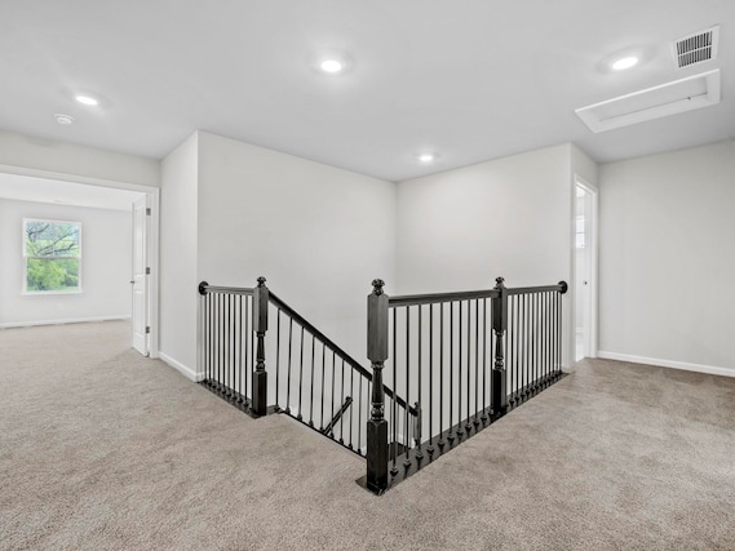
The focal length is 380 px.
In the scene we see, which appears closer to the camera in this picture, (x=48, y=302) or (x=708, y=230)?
(x=708, y=230)

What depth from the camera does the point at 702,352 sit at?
3.84 m

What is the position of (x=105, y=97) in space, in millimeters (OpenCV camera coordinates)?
(-1975, -1342, 2806)

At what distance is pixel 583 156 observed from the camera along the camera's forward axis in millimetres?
4064

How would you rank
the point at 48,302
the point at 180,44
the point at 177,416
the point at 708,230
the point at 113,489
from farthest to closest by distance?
1. the point at 48,302
2. the point at 708,230
3. the point at 177,416
4. the point at 180,44
5. the point at 113,489

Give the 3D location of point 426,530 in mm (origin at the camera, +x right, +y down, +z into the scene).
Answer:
(234, 1011, 1487)

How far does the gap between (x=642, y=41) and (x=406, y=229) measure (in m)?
3.53

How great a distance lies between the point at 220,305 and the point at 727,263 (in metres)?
4.95

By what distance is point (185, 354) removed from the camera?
12.2 feet

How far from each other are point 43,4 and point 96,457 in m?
2.36

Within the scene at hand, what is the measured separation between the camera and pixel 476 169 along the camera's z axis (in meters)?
4.58

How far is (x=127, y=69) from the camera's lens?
2.42 m

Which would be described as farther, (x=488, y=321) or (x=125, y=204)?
(x=125, y=204)

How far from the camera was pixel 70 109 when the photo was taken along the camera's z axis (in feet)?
9.82

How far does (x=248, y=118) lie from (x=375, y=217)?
2.45m

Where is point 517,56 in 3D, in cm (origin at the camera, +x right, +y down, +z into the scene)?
(91, -134, 230)

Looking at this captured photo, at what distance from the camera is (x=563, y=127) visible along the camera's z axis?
3.39 meters

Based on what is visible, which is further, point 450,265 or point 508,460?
point 450,265

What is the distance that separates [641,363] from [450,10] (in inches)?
163

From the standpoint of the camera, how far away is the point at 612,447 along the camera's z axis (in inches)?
87.3

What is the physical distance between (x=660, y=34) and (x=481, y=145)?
1.87 metres

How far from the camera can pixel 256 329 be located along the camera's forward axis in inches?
111

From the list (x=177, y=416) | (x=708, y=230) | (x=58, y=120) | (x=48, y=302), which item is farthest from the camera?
(x=48, y=302)
